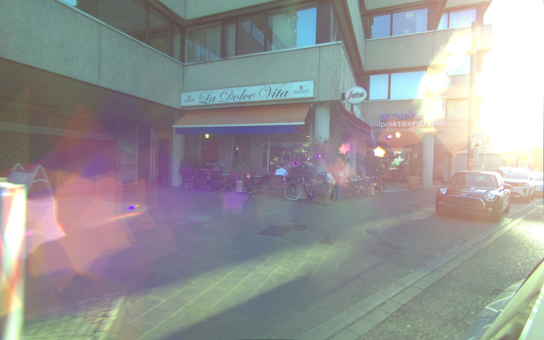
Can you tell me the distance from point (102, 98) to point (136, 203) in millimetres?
5040

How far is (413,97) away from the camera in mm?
17435

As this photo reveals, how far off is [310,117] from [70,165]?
550 inches

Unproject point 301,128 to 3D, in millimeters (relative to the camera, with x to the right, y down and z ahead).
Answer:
(1654, -1847, 14147)

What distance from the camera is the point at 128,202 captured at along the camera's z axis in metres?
8.06

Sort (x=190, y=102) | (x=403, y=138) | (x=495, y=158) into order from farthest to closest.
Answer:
(x=495, y=158) → (x=403, y=138) → (x=190, y=102)

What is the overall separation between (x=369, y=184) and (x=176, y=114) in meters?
9.44

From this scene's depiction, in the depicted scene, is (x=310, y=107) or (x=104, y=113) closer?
(x=310, y=107)

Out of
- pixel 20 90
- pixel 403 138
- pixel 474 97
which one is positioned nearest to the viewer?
pixel 20 90

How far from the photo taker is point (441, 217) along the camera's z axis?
27.8 ft

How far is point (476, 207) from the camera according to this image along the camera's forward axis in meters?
8.37

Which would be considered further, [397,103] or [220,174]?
[397,103]

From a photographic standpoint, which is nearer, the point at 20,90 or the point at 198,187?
the point at 20,90

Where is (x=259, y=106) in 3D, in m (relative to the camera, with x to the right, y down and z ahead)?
(-0.34, -2.34, 11.35)

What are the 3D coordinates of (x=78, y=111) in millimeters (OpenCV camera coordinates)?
(-7736, -2164, 11470)

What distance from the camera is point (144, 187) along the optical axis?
40.4ft

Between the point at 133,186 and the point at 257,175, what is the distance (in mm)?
5734

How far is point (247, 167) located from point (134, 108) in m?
5.48

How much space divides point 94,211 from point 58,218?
87 centimetres

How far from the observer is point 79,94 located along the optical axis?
32.5 feet

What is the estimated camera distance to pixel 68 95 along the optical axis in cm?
981

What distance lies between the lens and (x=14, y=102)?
31.2 ft

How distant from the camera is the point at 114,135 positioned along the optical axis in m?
13.0
